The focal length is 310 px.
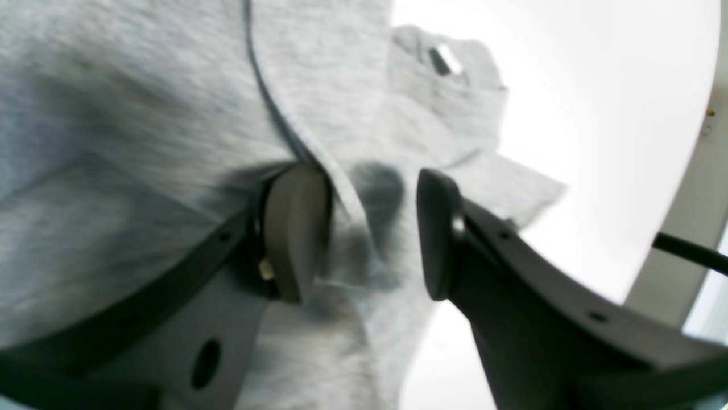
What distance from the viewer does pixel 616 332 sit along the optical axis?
0.050 m

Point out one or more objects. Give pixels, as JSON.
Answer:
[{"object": "small label", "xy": [446, 59]}, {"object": "T-shirt", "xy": [114, 114]}]
